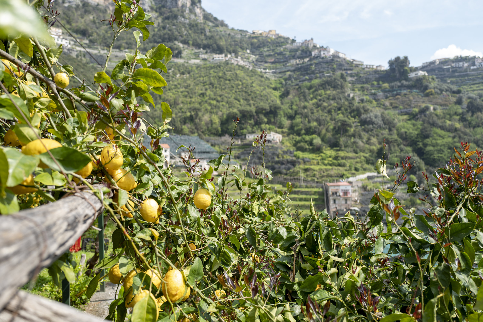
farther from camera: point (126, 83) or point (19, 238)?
Point (126, 83).
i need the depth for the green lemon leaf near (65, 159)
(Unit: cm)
65.0 cm.
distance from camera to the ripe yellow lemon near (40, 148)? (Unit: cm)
65.3 cm.
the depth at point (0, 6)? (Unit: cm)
60.4 cm.
